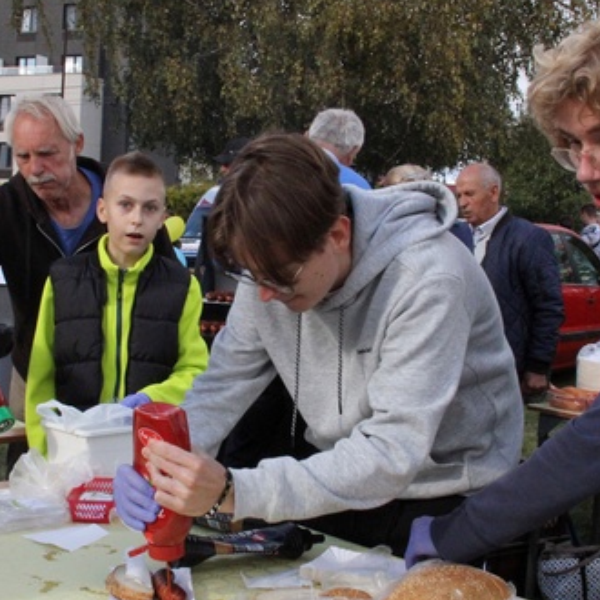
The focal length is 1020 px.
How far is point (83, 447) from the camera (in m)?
2.406
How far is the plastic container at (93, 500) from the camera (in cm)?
228.3
